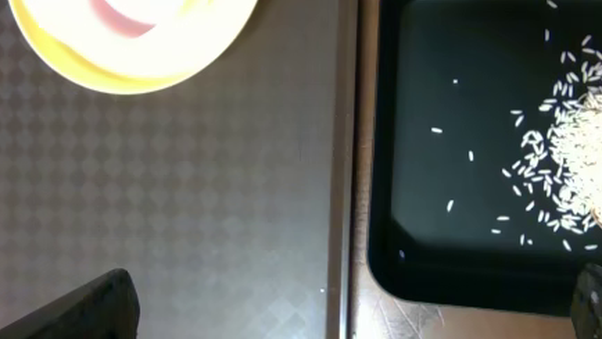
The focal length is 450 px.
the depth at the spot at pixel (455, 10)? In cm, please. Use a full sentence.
The spot at pixel (455, 10) is at a depth of 26.3 centimeters.
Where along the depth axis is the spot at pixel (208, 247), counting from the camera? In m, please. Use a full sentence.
Seen from the camera, the spot at pixel (208, 247) lies at a depth of 0.313 meters.
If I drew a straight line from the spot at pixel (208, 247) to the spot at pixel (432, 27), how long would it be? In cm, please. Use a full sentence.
The distance separating the spot at pixel (208, 247) and the spot at pixel (432, 27) is roughly 20.5 centimeters.
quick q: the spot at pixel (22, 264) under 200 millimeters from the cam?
nope
